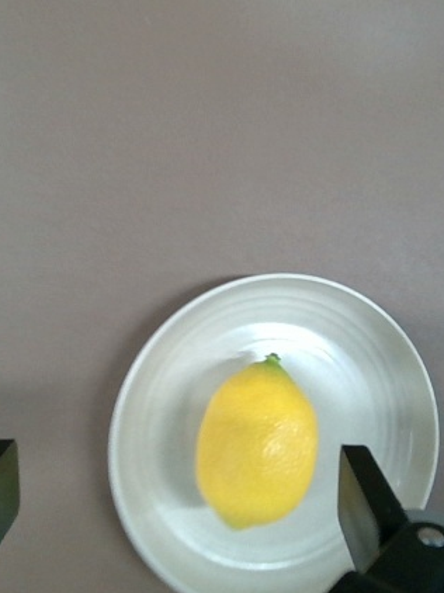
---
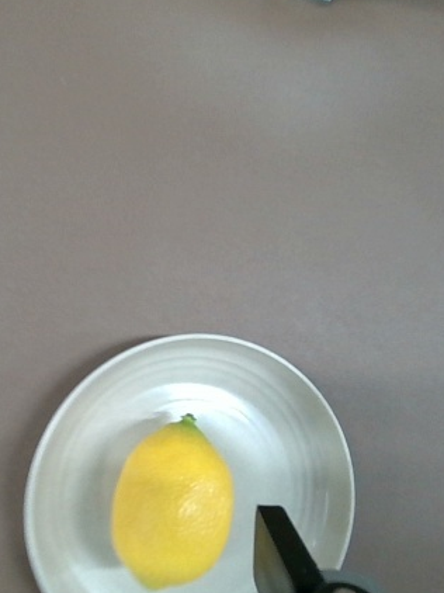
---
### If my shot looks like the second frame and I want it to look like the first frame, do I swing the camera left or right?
Left

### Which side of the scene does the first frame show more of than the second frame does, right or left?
Left

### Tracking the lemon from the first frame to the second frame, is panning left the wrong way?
No

